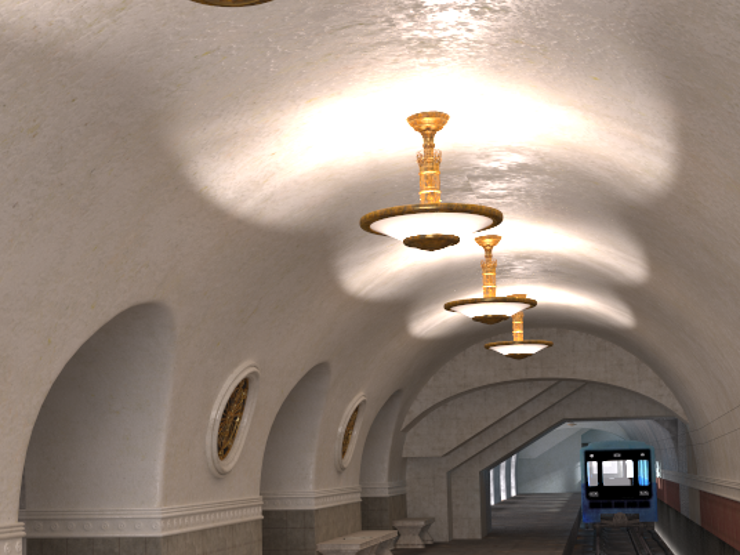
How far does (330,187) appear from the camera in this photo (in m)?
10.0

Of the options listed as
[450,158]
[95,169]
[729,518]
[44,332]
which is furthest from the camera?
[729,518]

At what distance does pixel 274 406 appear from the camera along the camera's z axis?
1390cm

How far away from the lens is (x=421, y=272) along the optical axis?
14737 mm

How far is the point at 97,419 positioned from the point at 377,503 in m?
12.2

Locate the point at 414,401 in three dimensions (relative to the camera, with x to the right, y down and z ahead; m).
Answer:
(0.84, 2.33, 23.01)

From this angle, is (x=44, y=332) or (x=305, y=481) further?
(x=305, y=481)

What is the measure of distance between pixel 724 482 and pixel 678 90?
1215 cm

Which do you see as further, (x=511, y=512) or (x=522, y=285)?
(x=511, y=512)

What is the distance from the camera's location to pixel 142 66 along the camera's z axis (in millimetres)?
6582

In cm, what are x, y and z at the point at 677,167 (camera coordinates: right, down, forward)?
(205, -73, 839)

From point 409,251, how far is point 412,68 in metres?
5.76

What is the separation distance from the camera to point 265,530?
16.5 m

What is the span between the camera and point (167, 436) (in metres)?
10.7

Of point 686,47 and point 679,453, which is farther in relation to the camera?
point 679,453

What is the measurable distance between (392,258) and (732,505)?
6.95m

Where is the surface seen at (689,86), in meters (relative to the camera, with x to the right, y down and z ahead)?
(1.69, -1.01, 6.68)

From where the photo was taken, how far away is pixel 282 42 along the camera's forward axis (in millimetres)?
6981

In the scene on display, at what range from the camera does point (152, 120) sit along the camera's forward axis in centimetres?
721

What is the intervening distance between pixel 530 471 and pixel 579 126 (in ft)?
172

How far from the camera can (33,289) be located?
753 centimetres

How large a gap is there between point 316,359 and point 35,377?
6.94 meters

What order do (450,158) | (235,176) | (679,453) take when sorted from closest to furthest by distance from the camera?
(235,176)
(450,158)
(679,453)
